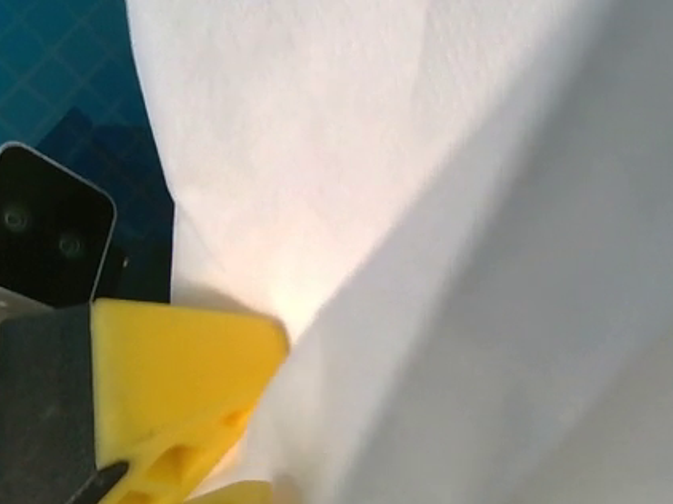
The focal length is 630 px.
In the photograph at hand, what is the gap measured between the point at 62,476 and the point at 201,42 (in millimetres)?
85

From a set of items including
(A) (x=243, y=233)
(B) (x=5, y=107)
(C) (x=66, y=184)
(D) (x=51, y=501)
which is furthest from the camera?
(B) (x=5, y=107)

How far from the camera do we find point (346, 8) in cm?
11.2

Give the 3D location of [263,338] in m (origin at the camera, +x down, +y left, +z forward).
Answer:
(0.017, 0.014, 0.124)

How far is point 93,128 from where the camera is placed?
0.587 meters

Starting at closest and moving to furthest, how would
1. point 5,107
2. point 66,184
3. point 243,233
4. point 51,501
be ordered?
point 51,501 < point 243,233 < point 66,184 < point 5,107

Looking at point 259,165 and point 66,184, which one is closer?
point 259,165

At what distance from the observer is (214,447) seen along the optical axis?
0.118 m

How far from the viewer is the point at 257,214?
12.8 centimetres

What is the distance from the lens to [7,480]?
0.376 feet

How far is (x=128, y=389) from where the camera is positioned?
0.112m

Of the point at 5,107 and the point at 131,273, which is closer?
the point at 131,273

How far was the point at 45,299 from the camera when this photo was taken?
0.180 meters

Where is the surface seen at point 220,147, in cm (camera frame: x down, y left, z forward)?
(-2.1, 2.3, 12.7)

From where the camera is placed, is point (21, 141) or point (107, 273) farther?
point (21, 141)

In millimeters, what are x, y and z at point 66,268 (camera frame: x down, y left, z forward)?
(5, 82, 187)

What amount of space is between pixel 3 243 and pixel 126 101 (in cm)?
46.4

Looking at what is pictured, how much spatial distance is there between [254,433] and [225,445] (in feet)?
0.044

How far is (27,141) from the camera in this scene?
0.555 meters

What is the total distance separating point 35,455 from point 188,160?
65 millimetres

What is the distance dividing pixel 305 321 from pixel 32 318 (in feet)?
0.195

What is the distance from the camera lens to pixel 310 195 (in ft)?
0.392

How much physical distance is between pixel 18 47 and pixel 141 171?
151 mm
